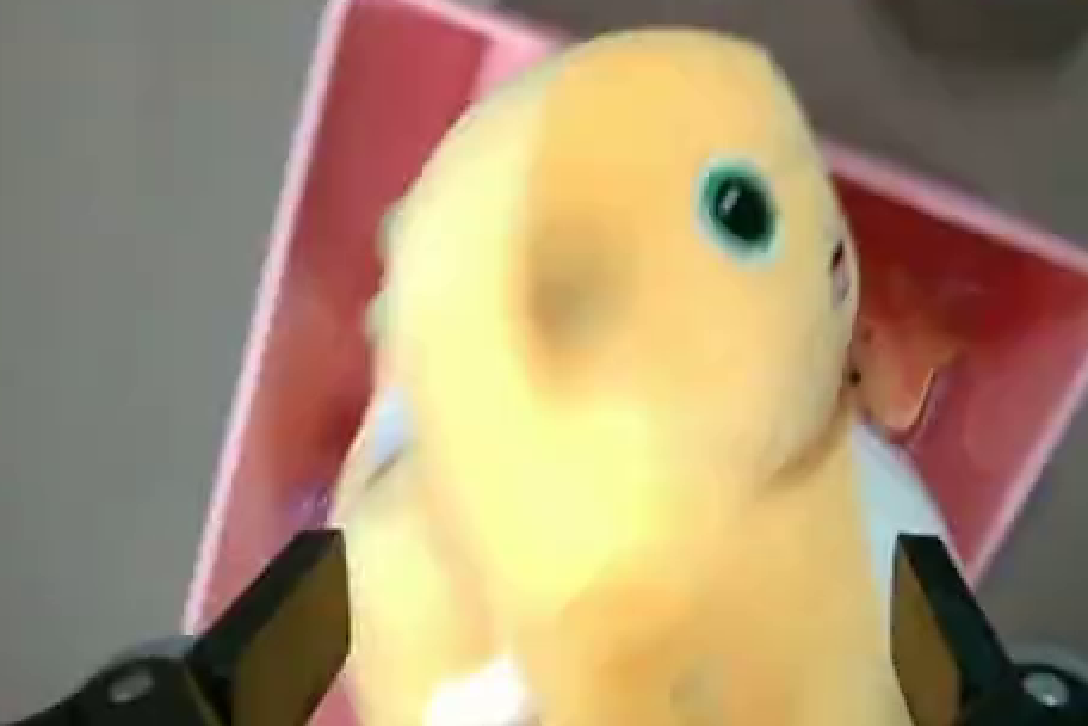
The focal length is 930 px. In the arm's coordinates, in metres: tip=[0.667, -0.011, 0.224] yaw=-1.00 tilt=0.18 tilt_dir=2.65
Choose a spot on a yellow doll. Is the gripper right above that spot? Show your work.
Yellow doll: pixel (609, 538)
Spot straight below the gripper: (664, 458)
Error right in the image ≈ -0.011 m
Error up in the image ≈ -0.018 m
Image right, in the arm's axes = (cos(yaw), sin(yaw)) = (cos(-1.00), sin(-1.00)) = (0.540, -0.841)
Image up, in the arm's axes = (-sin(yaw), cos(yaw)) = (0.841, 0.540)
Move = error right × image right + error up × image up = -0.011 × (0.540, -0.841) + (-0.018) × (0.841, 0.540) = (-0.021, 0.000) m
New position = tip + move = (0.667, -0.011) + (-0.021, 0.000) = (0.646, -0.011) m
Length of the move = √((-0.021)² + 0.000²) = 0.021 m
Lined up (within 0.02 m)? 0.021 ≥ 0.02, so no
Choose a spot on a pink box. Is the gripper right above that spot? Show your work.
Pink box: pixel (1034, 306)
Spot straight below the gripper: (664, 458)
Error right in the image ≈ 0.098 m
Error up in the image ≈ -0.003 m
Image right, in the arm's axes = (cos(yaw), sin(yaw)) = (cos(-1.00), sin(-1.00)) = (0.540, -0.841)
Image up, in the arm's axes = (-sin(yaw), cos(yaw)) = (0.841, 0.540)
Move = error right × image right + error up × image up = 0.098 × (0.540, -0.841) + (-0.003) × (0.841, 0.540) = (0.050, -0.084) m
New position = tip + move = (0.667, -0.011) + (0.050, -0.084) = (0.717, -0.095) m
Length of the move = √(0.050² + (-0.084)²) = 0.098 m
Lined up (within 0.02 m)? 0.098 ≥ 0.02, so no
